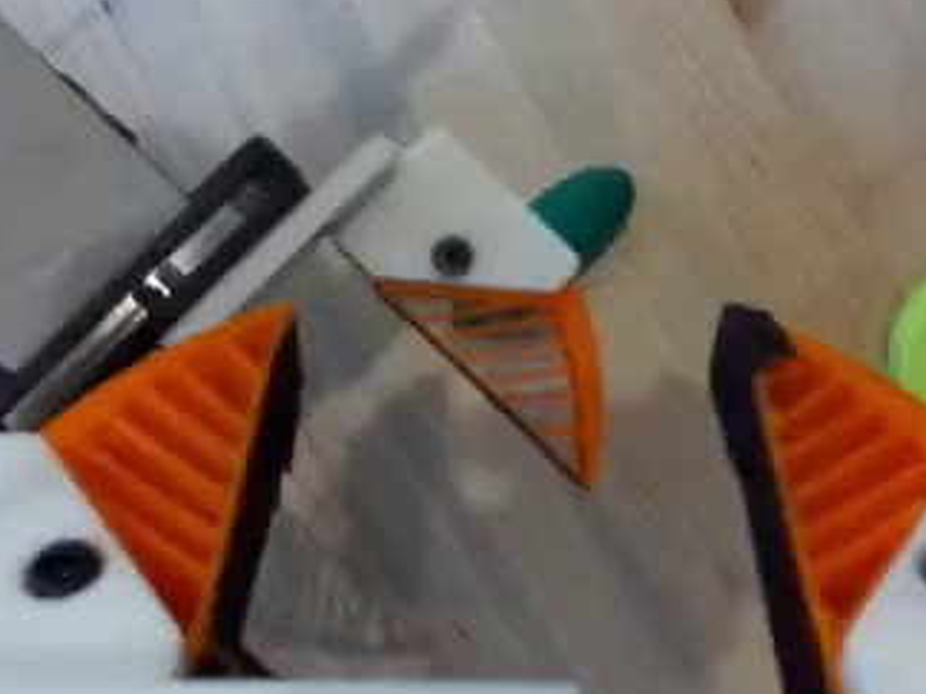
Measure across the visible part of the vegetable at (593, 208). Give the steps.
Real size ~ 3.0 cm
Opposite edges: (566, 176), (616, 235)
Size in pixels = sqrt((616 - 566)**2 + (235 - 176)**2) = 77 px
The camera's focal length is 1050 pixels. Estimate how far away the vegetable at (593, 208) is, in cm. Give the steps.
Distance = focal length * real size / size in pixels = 1050 * 3.0 / 77 = 40.9 cm
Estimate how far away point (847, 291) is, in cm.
42.7
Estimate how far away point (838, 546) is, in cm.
12.4
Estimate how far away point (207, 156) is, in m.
0.443
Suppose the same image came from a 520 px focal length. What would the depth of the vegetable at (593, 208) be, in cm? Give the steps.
Distance = focal length * real size / size in pixels = 520 * 3.0 / 77 = 20.3 cm
